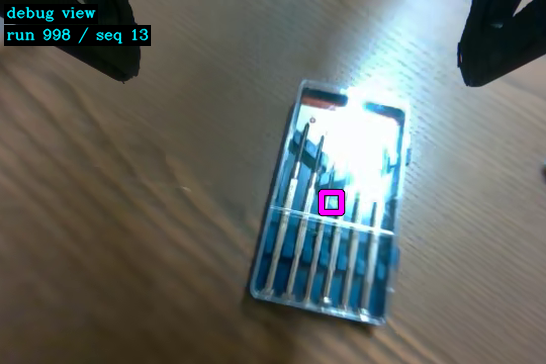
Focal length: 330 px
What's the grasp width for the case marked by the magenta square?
0.075 m
